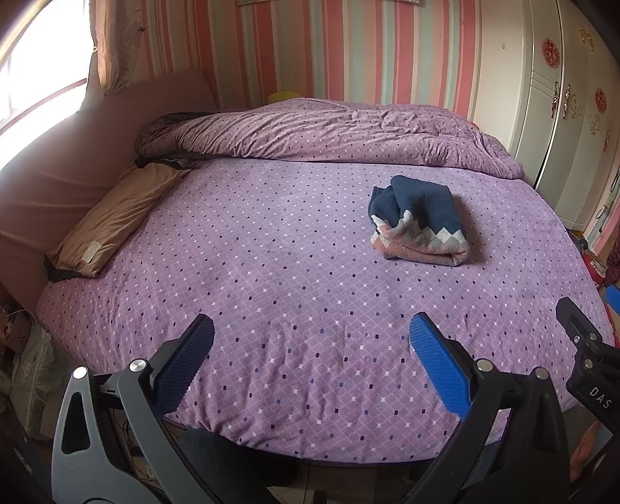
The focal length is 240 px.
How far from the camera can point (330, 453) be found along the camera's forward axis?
11.59 inches

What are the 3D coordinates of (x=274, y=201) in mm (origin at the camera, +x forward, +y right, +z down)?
(775, -116, -155)

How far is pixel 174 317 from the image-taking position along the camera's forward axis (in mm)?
457

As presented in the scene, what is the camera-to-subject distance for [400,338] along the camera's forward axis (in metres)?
0.414

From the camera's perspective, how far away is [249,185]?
863 mm

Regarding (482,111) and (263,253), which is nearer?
(263,253)

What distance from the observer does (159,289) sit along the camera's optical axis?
19.88 inches

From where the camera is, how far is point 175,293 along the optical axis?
502 millimetres

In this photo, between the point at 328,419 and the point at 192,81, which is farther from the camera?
the point at 192,81

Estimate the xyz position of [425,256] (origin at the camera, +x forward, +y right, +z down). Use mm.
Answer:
(543, 285, 19)

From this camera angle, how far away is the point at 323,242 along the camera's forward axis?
2.037ft

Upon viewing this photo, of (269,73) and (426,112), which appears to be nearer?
(426,112)

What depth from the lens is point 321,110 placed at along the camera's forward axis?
104.6 centimetres

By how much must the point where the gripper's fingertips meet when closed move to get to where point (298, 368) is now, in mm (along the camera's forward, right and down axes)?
(263, -20, 179)

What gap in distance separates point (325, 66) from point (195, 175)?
4.235 ft

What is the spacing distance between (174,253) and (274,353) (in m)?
0.413

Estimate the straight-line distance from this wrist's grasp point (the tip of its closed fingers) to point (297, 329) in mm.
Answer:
337

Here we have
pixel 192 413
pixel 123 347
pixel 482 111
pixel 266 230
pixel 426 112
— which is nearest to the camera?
pixel 192 413

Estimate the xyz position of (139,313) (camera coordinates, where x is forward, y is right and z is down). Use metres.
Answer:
(0.459, -0.412, 0.155)

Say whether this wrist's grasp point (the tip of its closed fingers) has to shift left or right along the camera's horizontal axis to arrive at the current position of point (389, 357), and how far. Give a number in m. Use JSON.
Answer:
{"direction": "right", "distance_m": 0.145}

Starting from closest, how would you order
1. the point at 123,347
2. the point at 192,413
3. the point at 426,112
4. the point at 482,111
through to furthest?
the point at 192,413 → the point at 123,347 → the point at 426,112 → the point at 482,111

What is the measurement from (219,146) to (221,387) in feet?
3.226

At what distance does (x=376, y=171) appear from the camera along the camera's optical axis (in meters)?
0.903

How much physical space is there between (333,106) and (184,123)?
822 millimetres

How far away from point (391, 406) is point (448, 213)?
49.6 cm

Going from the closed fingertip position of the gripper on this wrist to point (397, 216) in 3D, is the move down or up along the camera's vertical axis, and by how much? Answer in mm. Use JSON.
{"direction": "up", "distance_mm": 119}

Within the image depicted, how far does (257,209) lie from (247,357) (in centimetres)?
47.8
